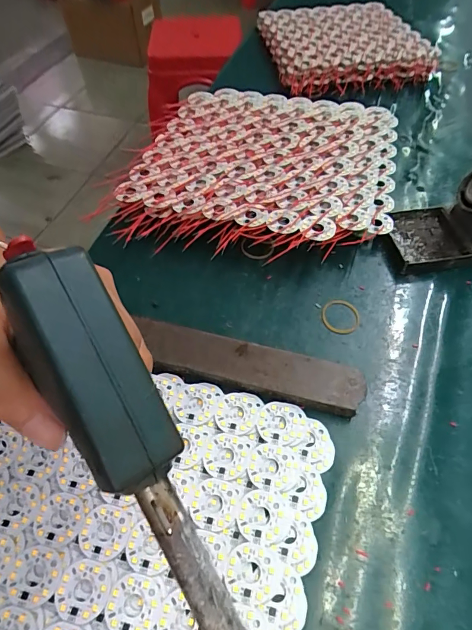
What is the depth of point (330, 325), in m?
0.35
